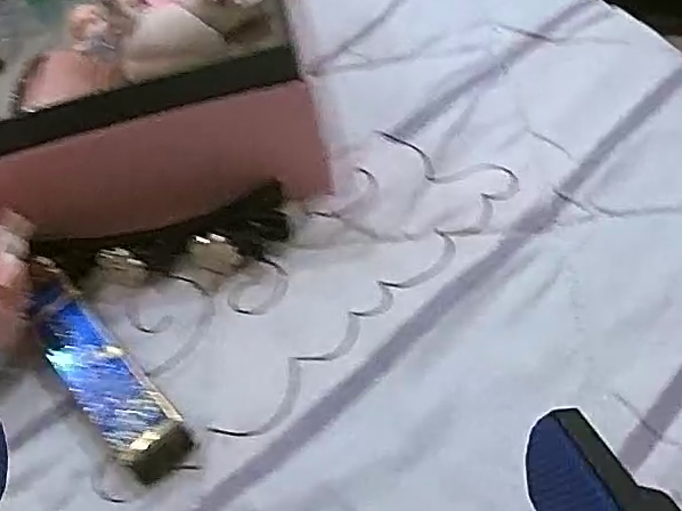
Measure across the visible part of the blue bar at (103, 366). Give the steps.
Physical size ≈ 2.0 cm
Edges: (69, 396), (123, 350)
Size in the image = √((123 - 69)² + (396 - 350)²) = 71 px
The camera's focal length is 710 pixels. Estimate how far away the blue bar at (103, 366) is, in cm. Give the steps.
Distance from the camera = focal length × physical size / size in the image = 710 × 2.0 / 71 = 20.0 cm
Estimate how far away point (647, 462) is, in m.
0.147
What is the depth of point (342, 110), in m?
0.264
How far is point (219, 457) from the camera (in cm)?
18.0
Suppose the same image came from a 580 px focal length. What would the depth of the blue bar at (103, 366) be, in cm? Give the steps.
Distance from the camera = focal length × physical size / size in the image = 580 × 2.0 / 71 = 16.3 cm
